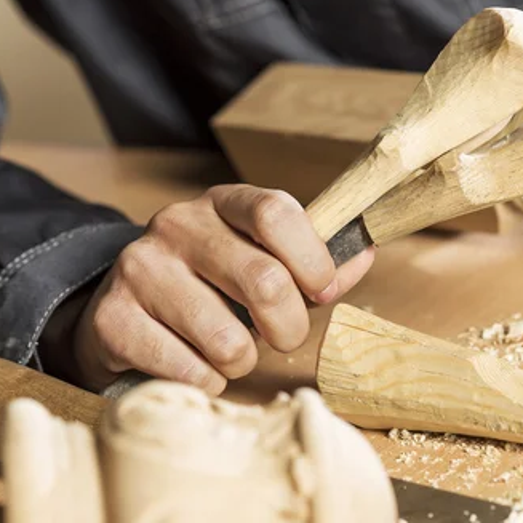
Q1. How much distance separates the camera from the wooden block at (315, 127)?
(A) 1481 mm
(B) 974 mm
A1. (B) 974 mm

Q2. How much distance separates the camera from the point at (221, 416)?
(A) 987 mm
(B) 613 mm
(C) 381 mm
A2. (B) 613 mm

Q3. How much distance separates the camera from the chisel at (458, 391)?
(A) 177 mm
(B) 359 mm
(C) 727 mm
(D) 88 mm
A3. (C) 727 mm

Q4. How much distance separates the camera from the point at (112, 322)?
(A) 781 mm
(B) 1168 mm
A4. (A) 781 mm

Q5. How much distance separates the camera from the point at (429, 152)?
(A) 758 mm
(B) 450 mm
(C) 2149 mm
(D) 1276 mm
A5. (A) 758 mm

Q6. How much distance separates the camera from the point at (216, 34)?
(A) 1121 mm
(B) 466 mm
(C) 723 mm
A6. (A) 1121 mm

